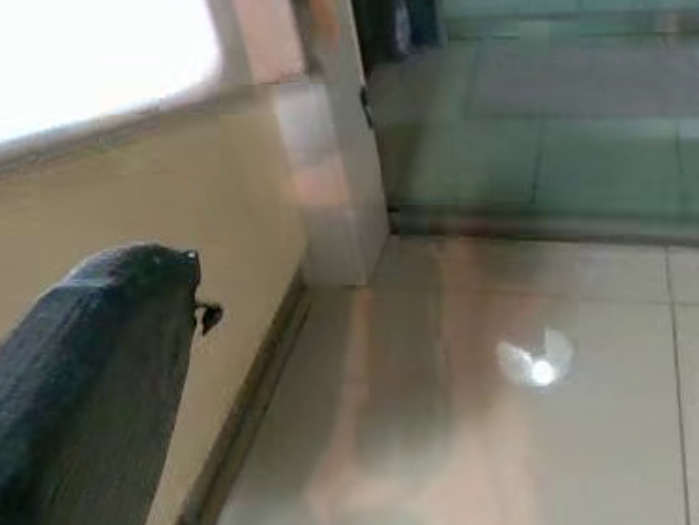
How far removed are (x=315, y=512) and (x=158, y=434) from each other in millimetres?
887

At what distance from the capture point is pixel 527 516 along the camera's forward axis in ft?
2.92

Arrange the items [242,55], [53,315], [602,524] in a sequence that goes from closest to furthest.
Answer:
[53,315] < [242,55] < [602,524]

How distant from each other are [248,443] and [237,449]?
0.02m

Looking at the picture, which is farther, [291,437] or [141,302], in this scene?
[291,437]

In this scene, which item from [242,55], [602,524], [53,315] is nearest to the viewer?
[53,315]

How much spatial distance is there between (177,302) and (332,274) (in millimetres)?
1043

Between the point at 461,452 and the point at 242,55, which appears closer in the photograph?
the point at 242,55

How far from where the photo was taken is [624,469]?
2.954 feet

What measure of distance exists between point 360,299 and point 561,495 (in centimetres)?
42.7

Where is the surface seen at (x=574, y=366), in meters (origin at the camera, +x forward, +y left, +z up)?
(1.015, -0.299, -0.137)

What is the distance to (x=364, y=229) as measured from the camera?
1.12 metres

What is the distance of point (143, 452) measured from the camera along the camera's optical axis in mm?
85

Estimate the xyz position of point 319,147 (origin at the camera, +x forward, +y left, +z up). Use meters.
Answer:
(1.010, 0.040, 0.154)

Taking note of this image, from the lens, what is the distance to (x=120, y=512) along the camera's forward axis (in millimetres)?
79

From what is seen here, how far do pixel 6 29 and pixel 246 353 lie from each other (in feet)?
2.12

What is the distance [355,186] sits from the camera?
1.08 m

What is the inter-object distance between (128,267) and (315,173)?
0.95 m

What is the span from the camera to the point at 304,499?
948 mm

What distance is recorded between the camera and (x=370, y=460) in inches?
38.09

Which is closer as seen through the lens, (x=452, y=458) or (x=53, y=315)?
(x=53, y=315)

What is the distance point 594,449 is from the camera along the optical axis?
92.5 centimetres

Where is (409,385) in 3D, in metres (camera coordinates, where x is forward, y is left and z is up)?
(1.034, -0.080, -0.162)
